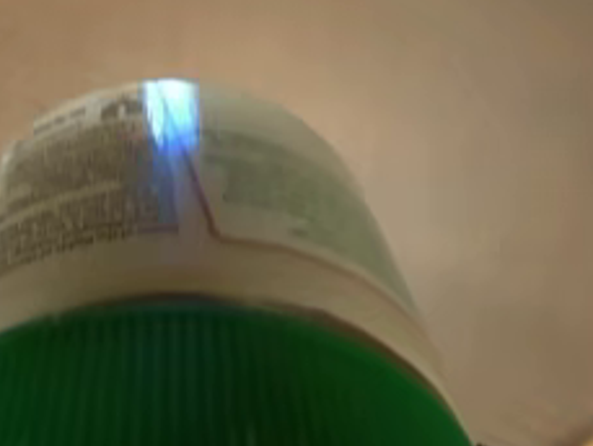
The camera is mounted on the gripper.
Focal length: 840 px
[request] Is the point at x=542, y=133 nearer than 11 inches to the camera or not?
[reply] No.
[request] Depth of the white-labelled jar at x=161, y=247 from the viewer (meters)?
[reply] 0.082 meters.
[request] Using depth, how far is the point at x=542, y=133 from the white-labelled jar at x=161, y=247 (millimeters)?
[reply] 351 millimeters.
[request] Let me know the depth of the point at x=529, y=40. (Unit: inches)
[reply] 16.1 inches.
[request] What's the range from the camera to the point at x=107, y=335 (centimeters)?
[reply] 7.1 centimeters.
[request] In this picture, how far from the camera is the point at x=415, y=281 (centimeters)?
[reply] 39.5 centimeters.
